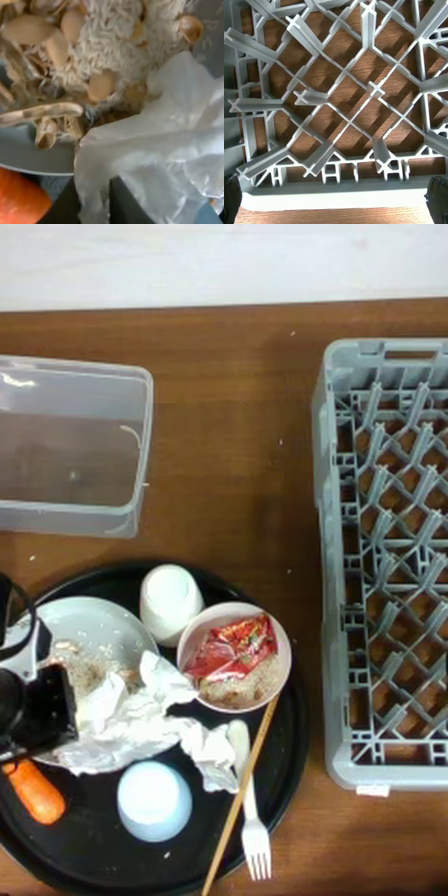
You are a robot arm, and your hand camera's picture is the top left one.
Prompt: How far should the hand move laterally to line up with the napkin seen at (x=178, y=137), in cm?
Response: 3.9 cm to the right

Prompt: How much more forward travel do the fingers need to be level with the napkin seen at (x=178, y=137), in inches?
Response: Around 0.4 in

